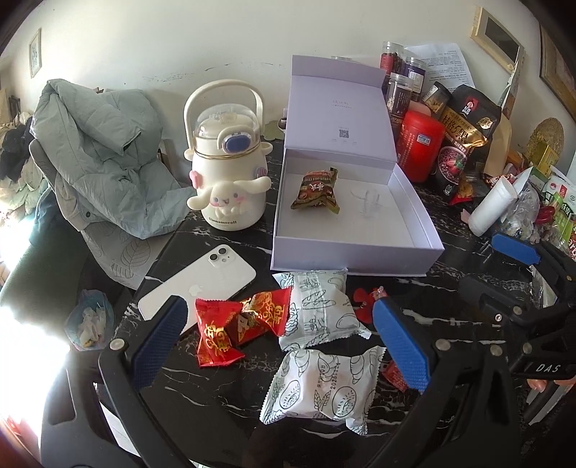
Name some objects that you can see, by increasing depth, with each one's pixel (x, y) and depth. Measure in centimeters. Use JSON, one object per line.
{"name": "white snack packet", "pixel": [309, 383], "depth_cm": 14.7}
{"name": "red snack packet", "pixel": [392, 373], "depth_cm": 17.8}
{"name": "red snack packet", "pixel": [215, 348], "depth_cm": 18.3}
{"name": "white snack packet", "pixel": [320, 311], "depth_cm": 18.4}
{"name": "red snack packet", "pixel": [271, 309], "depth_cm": 20.5}
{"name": "red snack packet", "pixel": [245, 327], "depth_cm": 20.8}
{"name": "red snack packet", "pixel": [364, 313], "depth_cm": 22.7}
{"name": "white cartoon water bottle", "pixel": [228, 174], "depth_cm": 23.7}
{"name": "white smartphone", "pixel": [220, 274], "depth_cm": 25.8}
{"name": "brown snack packet", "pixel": [316, 189], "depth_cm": 31.6}
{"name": "red plastic jar", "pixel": [421, 137], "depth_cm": 36.8}
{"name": "lavender gift box", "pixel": [338, 117], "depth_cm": 40.0}

